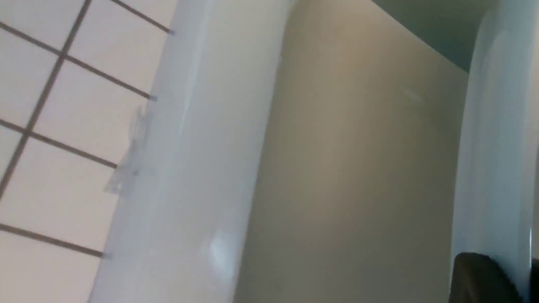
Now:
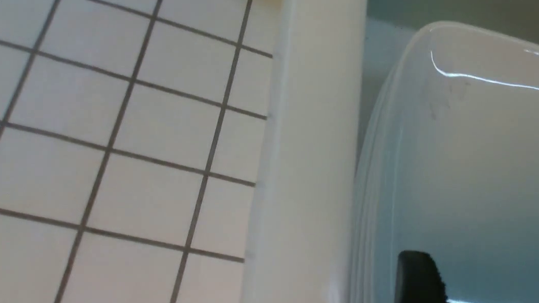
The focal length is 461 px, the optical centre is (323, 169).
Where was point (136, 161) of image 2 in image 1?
out of view
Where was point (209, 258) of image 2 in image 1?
[53, 147]
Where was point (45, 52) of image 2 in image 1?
out of view
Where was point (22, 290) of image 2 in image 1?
out of view
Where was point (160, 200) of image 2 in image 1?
[3, 71]
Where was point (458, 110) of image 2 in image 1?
[334, 58]
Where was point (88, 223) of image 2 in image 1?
out of view
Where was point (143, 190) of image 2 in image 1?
out of view
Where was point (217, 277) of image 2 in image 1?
[60, 169]
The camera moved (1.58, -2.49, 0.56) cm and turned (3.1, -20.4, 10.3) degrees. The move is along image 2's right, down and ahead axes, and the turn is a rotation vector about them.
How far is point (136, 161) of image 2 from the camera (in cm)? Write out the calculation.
Match in image 1: out of view, so can't triangulate
Depth ≈ 21.3 cm
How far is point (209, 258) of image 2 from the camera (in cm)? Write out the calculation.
Match in image 1: (53, 147)
Lens distortion: small
Corrected for the turn = (53, 147) rotated by (-3.1, 20.4, -10.3) degrees = (244, 202)
Parallax in y = 202 − 258 = -56 px
Pixels from centre = 202 − 169 = 33 px
Depth = (focal length × move down − pixels from centre × move ahead) ÷ parallax = (461 × (-2.49) − 33 × 0.56) ÷ (-56) = (-1147.89 − 18.48) ÷ (-56) = -1166.37 ÷ (-56) = 20.8 cm
